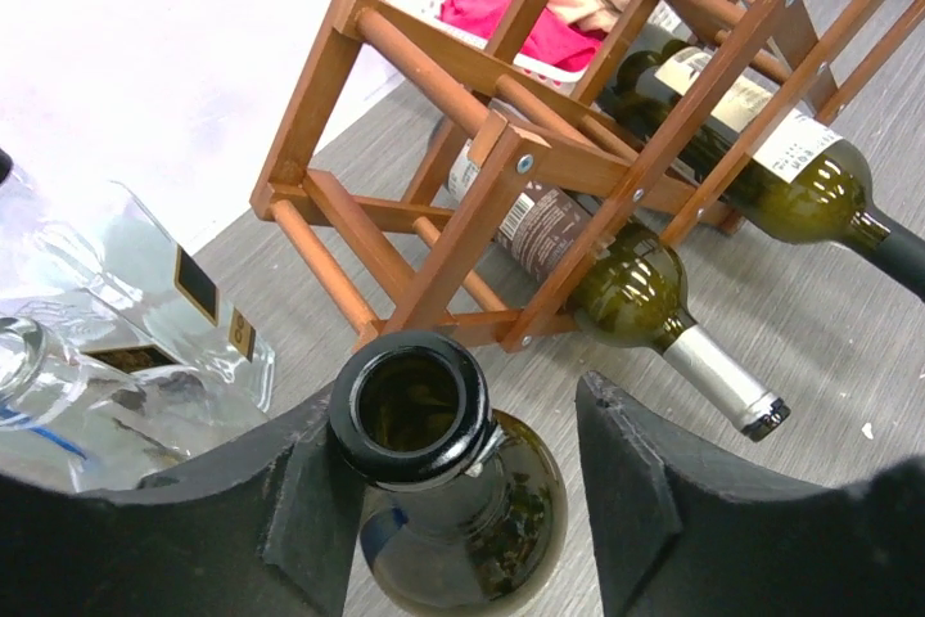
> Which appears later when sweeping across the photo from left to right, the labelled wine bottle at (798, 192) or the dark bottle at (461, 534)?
the labelled wine bottle
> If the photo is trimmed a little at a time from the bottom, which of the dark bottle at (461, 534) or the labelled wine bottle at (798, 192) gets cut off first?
the dark bottle
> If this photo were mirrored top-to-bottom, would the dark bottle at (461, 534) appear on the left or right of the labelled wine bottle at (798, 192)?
left
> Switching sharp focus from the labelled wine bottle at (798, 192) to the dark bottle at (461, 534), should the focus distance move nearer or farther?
nearer
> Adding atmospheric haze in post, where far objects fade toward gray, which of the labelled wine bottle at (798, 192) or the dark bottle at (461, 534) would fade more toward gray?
the labelled wine bottle
